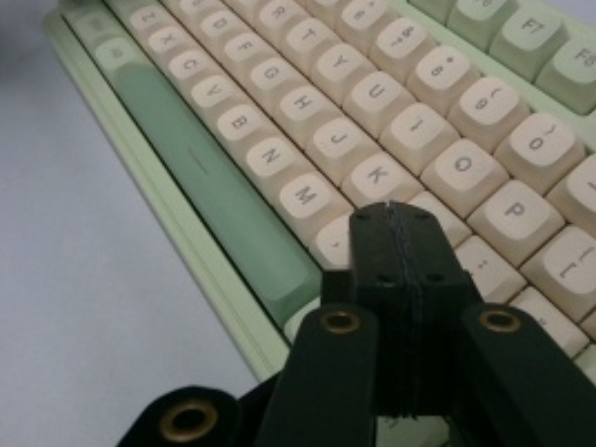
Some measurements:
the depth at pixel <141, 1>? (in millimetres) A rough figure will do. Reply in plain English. In this image, the depth of pixel <141, 1> is roughly 206 millimeters.
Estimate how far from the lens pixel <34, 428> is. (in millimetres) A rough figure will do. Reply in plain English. The range from the camera to pixel <34, 428> is 159 millimeters.
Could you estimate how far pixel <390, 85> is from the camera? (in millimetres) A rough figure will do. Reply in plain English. The depth of pixel <390, 85> is 146 millimeters.
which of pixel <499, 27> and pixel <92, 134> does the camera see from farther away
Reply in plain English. Between pixel <499, 27> and pixel <92, 134>, the object deeper in the scene is pixel <92, 134>.
